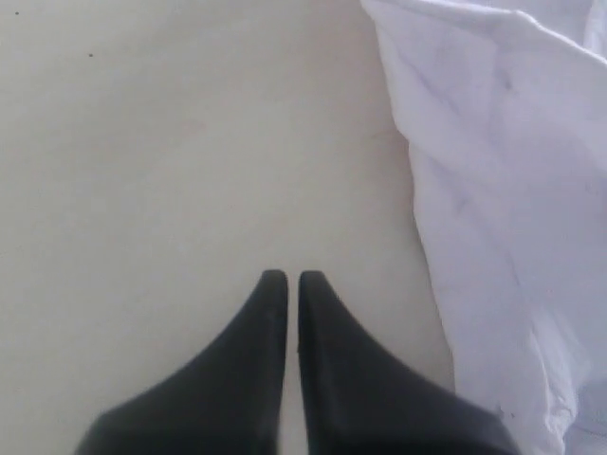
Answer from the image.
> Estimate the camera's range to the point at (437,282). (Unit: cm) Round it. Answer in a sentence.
The point at (437,282) lies at roughly 22cm from the camera.
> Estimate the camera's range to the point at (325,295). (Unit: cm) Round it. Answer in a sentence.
The point at (325,295) lies at roughly 11cm from the camera.
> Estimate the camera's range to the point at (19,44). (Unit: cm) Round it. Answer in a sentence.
The point at (19,44) lies at roughly 22cm from the camera.
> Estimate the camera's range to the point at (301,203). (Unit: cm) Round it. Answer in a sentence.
The point at (301,203) lies at roughly 22cm from the camera.
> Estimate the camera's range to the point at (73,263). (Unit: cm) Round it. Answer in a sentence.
The point at (73,263) lies at roughly 20cm from the camera.
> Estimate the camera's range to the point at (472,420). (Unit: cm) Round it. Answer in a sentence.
The point at (472,420) lies at roughly 6cm from the camera.
